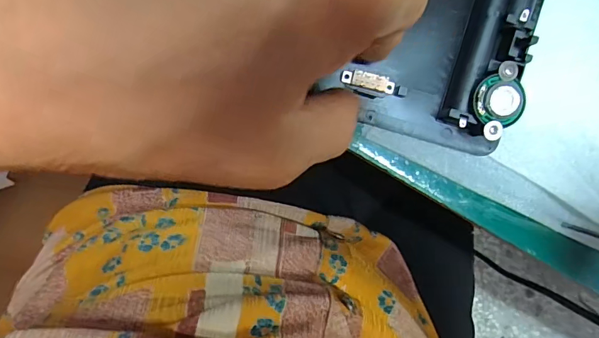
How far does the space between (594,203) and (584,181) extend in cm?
1.1

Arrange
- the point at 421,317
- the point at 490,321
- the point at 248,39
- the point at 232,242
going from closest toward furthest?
1. the point at 248,39
2. the point at 232,242
3. the point at 421,317
4. the point at 490,321

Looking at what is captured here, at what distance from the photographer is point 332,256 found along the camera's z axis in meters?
0.275

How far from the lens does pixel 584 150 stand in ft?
0.645

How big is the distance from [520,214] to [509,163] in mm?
27

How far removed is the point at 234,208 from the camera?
0.296 meters

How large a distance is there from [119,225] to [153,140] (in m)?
0.221

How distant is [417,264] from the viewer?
0.356 metres

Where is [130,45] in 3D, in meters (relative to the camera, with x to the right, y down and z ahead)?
(-0.034, -0.025, 0.084)

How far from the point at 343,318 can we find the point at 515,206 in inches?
4.12

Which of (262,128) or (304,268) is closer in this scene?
(262,128)

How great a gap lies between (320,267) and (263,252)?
39 millimetres

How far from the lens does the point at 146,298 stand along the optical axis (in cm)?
21.7

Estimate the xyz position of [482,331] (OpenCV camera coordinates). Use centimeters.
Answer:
(42.5, 37.6, 96.2)

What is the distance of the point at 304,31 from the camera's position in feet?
0.298

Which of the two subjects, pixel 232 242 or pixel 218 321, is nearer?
pixel 218 321

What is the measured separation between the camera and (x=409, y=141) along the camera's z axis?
0.194 m

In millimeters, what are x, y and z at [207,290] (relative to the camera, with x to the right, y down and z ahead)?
(-51, 67, 228)

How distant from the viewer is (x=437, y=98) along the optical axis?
0.629 ft

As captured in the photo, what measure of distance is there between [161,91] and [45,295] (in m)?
0.248

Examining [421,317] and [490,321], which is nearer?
[421,317]

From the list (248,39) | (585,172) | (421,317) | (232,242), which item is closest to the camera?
(248,39)

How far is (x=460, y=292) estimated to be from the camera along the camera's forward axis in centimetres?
38.5
